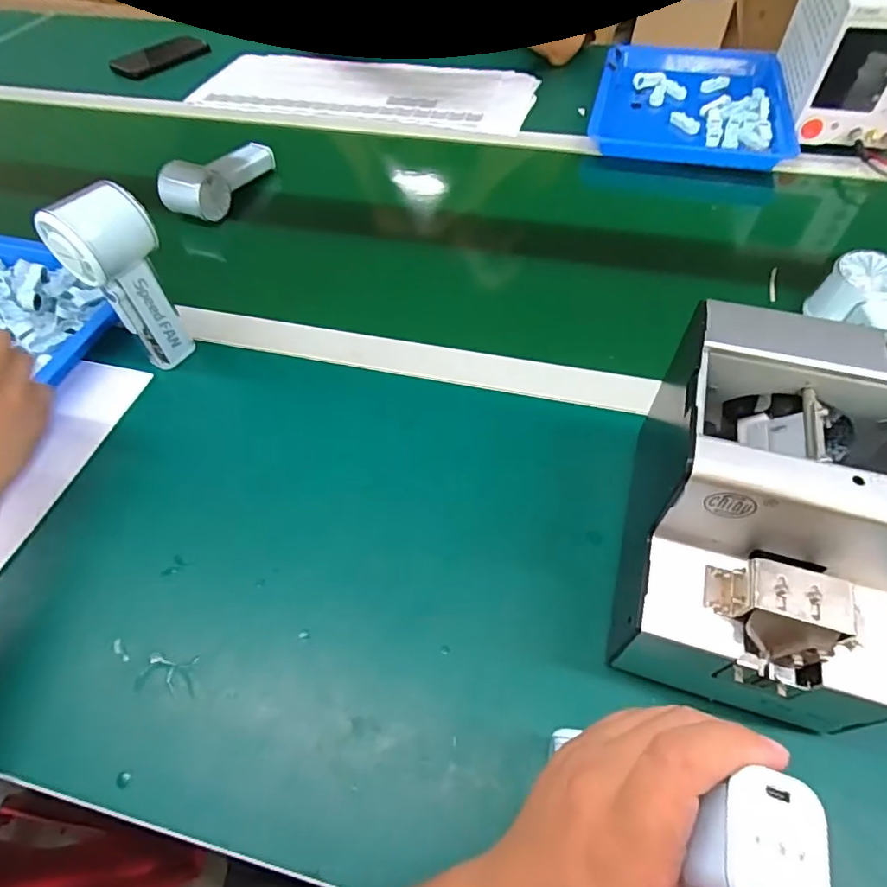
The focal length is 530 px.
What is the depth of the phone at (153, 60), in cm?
97.1
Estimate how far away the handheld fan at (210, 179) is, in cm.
66.2
